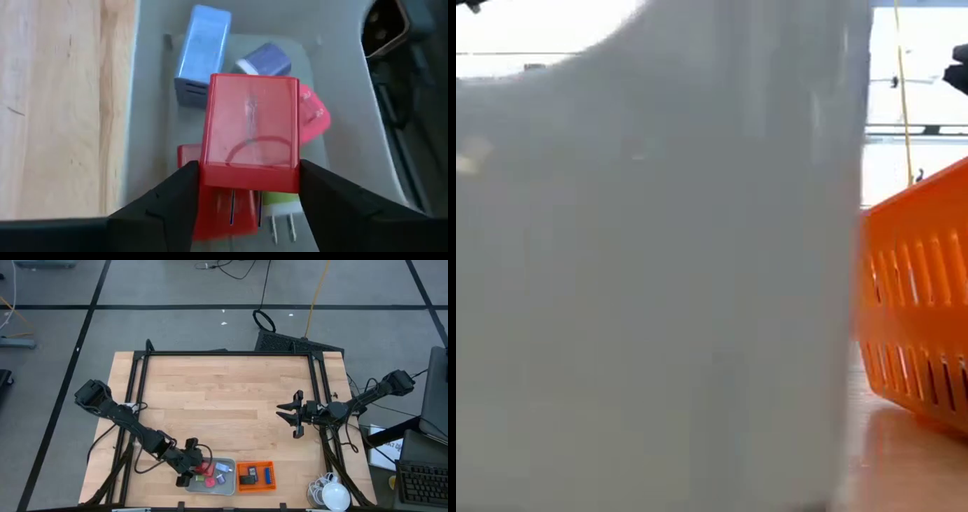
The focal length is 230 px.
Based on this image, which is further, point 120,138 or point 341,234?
point 120,138

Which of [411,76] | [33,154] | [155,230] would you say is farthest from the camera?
[411,76]

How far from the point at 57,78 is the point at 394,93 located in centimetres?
28.6

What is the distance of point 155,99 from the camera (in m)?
0.18

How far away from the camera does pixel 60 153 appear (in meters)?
0.16

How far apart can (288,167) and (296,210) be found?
69mm

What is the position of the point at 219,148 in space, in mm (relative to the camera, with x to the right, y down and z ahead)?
(-3, 9, 100)

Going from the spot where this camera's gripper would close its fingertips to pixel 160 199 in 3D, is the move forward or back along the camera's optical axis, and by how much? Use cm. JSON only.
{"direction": "back", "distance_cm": 4.2}

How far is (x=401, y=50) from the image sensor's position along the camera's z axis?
0.607 feet

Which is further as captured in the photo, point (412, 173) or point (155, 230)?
point (412, 173)

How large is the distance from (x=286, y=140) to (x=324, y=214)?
0.03 m

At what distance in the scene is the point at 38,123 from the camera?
0.16 m

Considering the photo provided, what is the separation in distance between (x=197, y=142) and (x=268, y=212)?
70 mm

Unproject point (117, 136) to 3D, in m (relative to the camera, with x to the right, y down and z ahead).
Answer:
(-0.079, 0.006, 0.165)

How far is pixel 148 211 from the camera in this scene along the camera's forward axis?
6.1 cm

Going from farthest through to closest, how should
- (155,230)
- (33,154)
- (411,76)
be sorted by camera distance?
(411,76) → (33,154) → (155,230)

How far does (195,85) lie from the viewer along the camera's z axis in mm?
144

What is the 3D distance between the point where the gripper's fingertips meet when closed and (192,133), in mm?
74

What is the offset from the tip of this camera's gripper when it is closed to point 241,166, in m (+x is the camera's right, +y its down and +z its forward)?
(-0.003, -0.002, -0.011)

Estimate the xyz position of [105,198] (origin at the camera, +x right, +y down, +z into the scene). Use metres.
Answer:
(-0.081, 0.047, 0.153)

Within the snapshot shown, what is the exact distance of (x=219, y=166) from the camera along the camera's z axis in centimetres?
9.9

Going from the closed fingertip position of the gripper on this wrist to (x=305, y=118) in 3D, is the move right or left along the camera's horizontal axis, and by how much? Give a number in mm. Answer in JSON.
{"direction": "right", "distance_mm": 42}

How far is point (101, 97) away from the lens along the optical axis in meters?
0.17

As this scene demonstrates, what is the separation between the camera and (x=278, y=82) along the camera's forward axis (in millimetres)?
106

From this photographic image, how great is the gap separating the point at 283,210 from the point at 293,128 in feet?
0.24

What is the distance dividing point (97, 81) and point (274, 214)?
6.41 inches

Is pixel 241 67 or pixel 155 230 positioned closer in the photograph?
pixel 155 230
